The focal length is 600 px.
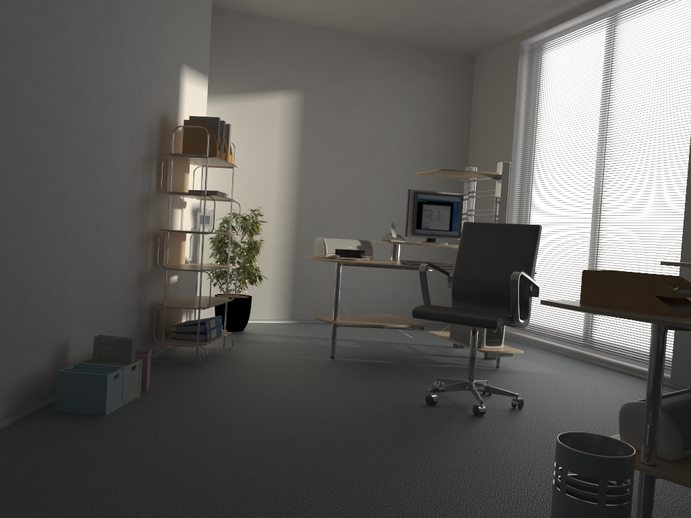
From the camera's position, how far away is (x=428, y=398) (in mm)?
3335

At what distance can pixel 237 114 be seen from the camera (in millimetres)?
5774

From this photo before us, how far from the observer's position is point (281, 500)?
2036 mm

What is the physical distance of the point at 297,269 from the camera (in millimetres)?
6077

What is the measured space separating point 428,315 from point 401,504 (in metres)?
1.33

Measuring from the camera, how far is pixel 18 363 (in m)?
2.69

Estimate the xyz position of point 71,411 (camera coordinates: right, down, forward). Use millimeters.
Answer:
(-1299, 720, 2833)

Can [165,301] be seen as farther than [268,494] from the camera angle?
Yes

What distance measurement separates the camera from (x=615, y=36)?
16.0ft

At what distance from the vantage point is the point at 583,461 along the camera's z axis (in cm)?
162

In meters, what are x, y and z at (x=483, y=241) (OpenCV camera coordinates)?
(0.85, -0.11, 3.67)

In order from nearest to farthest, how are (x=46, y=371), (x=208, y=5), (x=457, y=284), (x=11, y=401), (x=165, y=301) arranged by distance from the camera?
(x=11, y=401) < (x=46, y=371) < (x=457, y=284) < (x=165, y=301) < (x=208, y=5)

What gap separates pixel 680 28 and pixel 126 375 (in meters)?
4.37

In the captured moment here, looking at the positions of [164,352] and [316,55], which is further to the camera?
[316,55]

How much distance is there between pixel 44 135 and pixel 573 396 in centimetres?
330

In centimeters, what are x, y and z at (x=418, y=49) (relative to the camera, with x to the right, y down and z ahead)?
(79, -225, 642)

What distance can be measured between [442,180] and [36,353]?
15.5 ft

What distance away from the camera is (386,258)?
6.42 metres

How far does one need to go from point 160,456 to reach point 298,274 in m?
3.79

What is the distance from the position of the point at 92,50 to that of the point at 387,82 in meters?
3.72

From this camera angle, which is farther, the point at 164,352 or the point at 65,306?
the point at 164,352

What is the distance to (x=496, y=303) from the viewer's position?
3.55 m

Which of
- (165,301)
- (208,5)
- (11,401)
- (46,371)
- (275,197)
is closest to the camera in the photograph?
(11,401)
